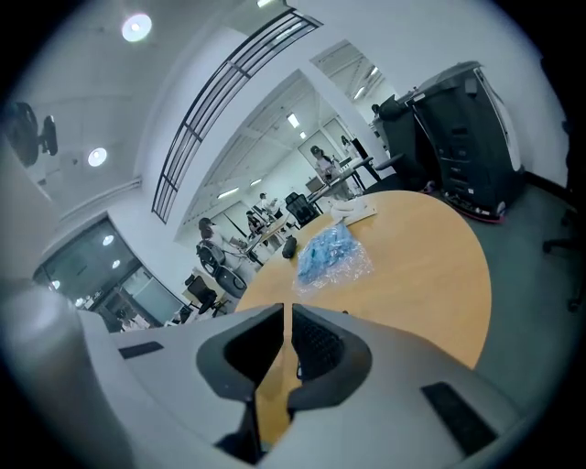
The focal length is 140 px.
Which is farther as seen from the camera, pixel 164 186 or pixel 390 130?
pixel 164 186

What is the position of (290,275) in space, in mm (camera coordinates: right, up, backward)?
(3, -169, -574)

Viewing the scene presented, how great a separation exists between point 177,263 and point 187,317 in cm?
159.7

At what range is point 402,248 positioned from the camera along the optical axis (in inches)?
11.31

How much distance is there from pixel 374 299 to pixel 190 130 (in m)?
3.603

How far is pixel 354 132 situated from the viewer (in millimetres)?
1693

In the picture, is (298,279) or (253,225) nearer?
(298,279)

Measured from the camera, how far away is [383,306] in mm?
228

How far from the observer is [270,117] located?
253.7cm

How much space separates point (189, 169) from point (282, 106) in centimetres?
239.6

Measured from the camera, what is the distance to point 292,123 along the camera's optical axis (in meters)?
3.014

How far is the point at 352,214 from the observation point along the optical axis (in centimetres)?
53.9

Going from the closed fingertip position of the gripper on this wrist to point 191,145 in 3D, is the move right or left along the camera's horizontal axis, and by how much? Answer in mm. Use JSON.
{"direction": "left", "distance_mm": 2034}

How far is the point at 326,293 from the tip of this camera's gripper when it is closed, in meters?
0.302

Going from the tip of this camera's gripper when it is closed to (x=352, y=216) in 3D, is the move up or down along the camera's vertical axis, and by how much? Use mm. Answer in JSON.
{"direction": "up", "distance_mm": 130}

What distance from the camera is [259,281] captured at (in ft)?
2.519

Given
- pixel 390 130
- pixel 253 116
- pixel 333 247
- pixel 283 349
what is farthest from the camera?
pixel 253 116

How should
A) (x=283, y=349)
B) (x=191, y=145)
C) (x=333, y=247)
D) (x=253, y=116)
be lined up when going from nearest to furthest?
(x=283, y=349)
(x=333, y=247)
(x=253, y=116)
(x=191, y=145)

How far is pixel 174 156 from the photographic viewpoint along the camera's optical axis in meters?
2.329

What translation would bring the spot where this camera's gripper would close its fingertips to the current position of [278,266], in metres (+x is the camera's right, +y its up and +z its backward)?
(-0.054, -0.113, -0.631)

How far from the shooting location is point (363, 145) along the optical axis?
1777mm

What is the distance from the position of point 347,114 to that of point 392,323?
2.437 meters

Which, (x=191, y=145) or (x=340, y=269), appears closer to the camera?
(x=340, y=269)

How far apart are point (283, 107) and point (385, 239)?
358.3cm

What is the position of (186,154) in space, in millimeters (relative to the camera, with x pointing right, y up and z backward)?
(-2238, 1755, -2314)

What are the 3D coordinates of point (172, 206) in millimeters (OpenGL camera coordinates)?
(-3014, 745, -2883)

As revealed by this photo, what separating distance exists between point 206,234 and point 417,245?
183.5 cm
